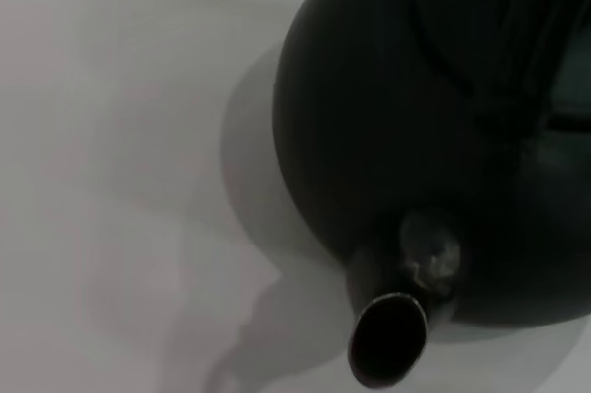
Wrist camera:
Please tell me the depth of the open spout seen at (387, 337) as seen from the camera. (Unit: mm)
About 156 millimeters.

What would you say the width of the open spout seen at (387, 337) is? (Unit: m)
That'd be about 0.024 meters.

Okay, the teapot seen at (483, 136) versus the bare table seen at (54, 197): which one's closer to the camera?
the teapot

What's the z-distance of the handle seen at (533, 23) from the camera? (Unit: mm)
Its depth is about 159 millimeters.

